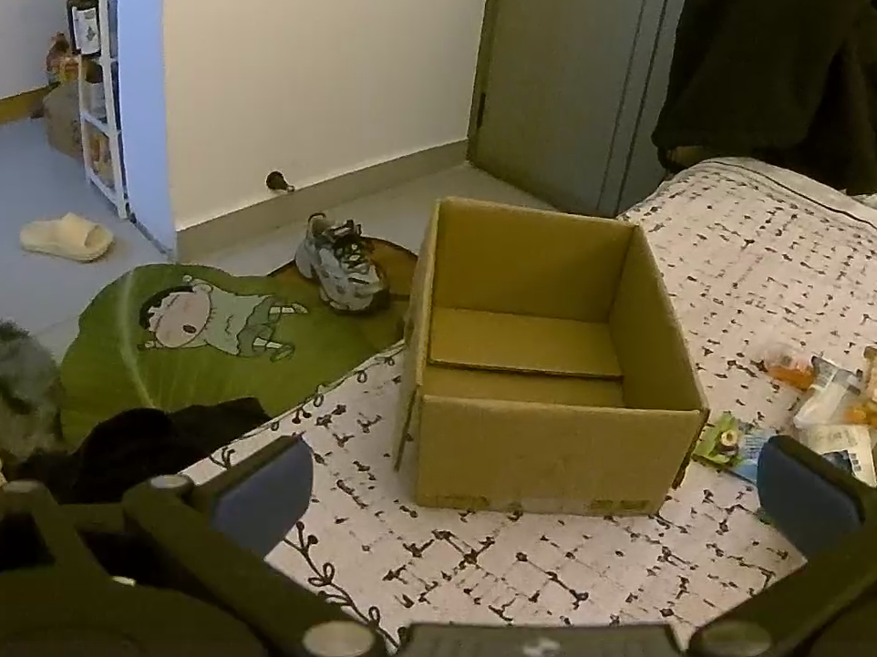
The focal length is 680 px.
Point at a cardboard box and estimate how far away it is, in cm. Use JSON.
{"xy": [517, 369], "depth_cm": 46.0}
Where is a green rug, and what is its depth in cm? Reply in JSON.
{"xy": [172, 335], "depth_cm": 104.8}
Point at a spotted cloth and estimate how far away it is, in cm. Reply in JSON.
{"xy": [760, 250], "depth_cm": 67.7}
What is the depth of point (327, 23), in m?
1.293
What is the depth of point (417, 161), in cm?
169.7
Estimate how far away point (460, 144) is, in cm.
180.9
